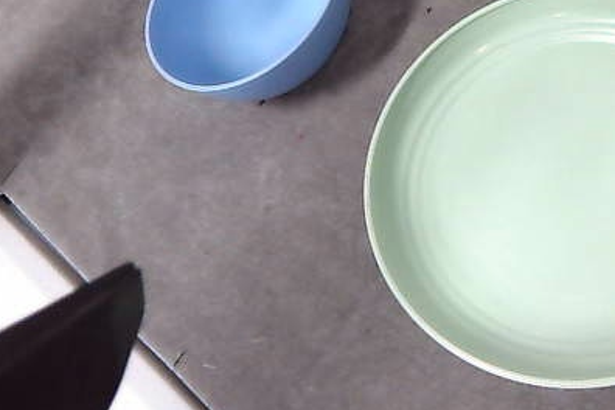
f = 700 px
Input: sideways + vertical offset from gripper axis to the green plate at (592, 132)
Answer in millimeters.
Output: 95 millimeters right and 61 millimeters down
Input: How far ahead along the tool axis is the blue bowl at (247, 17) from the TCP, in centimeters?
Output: 35.8 centimeters
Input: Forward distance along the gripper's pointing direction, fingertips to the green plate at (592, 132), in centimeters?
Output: 21.5 centimeters
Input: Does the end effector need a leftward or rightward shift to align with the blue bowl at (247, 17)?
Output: left
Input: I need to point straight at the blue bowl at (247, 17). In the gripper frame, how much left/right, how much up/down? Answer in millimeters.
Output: 102 millimeters left and 36 millimeters down
